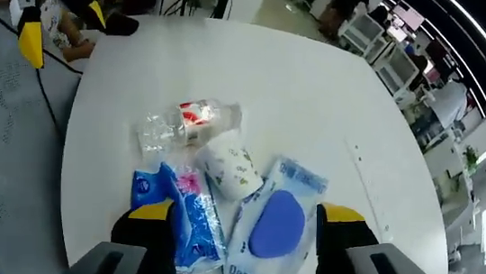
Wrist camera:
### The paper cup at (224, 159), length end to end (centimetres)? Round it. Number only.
8

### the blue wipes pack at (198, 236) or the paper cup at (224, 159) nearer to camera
blue wipes pack

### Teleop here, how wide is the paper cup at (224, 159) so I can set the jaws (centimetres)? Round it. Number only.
6

